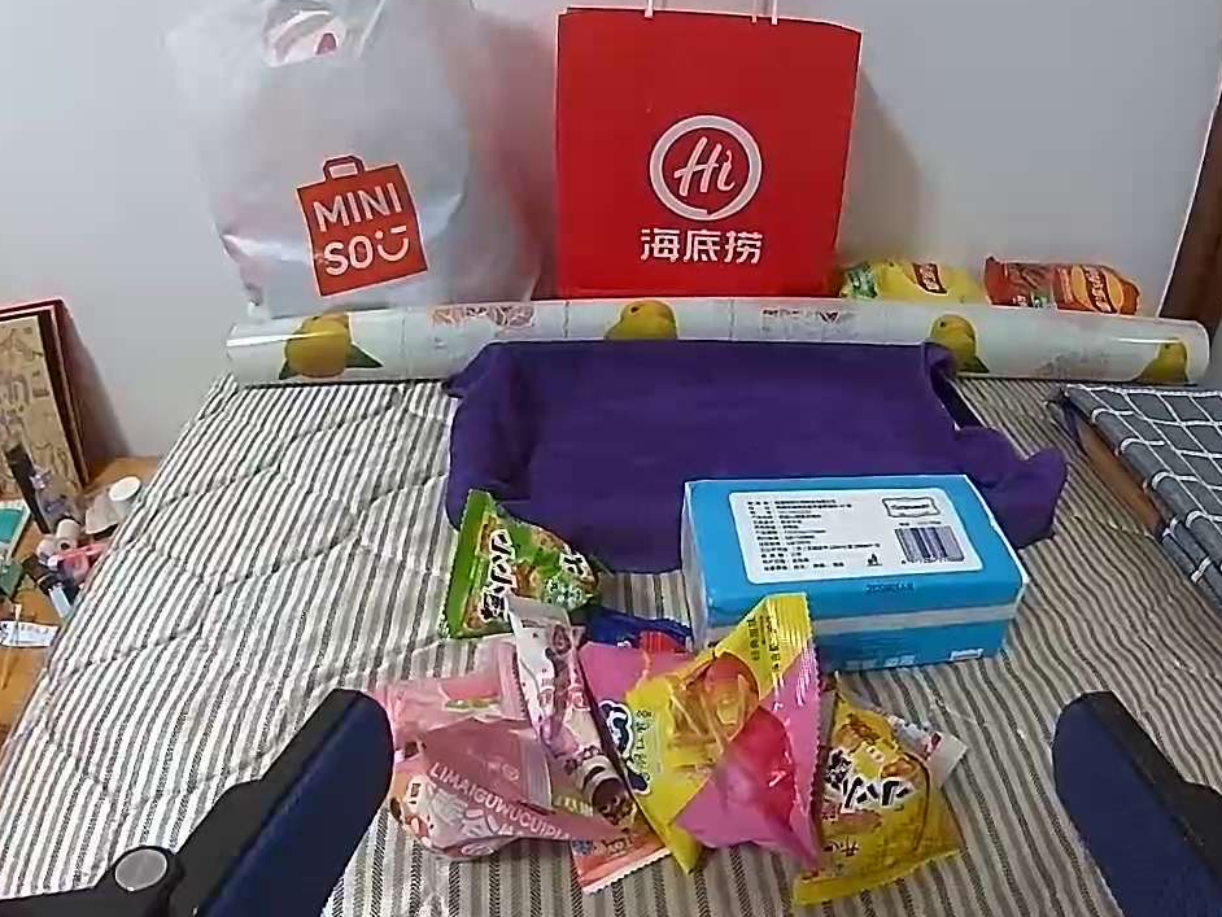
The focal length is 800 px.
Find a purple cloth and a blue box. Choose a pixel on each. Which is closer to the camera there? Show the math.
Purple cloth: pixel (583, 439), depth ≈ 52.8 cm
Blue box: pixel (907, 573), depth ≈ 35.7 cm
Compare the depths: 35.7 < 52.8
Closer: blue box
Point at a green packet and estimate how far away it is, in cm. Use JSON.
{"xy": [503, 555], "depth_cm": 37.0}
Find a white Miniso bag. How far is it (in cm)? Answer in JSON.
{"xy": [337, 99], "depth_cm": 46.4}
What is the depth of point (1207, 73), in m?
0.667
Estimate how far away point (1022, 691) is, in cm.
37.2
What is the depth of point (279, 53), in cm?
43.3
